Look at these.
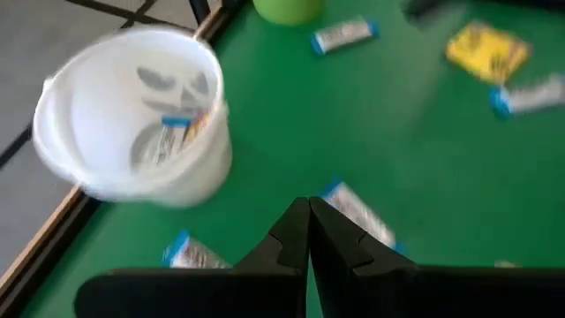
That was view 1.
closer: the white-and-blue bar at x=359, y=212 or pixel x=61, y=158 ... Pixel x=61, y=158.
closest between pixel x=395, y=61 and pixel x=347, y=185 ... Pixel x=347, y=185.
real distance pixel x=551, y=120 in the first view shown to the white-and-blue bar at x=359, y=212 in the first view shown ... 24.1 cm.
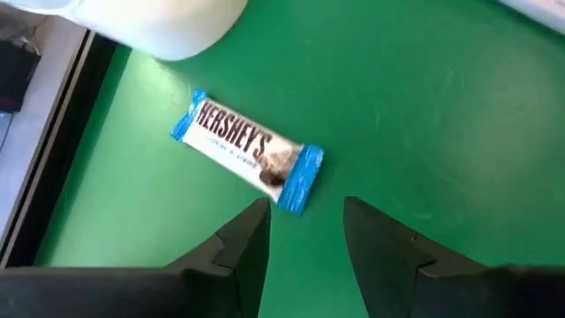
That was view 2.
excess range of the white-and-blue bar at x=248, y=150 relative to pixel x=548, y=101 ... 4.3 cm.
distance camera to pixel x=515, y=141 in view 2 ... 10.8 cm.
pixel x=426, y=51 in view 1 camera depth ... 36.5 cm.
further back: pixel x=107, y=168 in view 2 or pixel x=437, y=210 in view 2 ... Pixel x=107, y=168 in view 2.
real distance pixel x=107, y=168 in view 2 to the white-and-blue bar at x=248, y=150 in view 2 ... 12.5 cm.
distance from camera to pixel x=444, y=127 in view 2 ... 12.0 cm.
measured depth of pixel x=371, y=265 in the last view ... 8.2 cm.
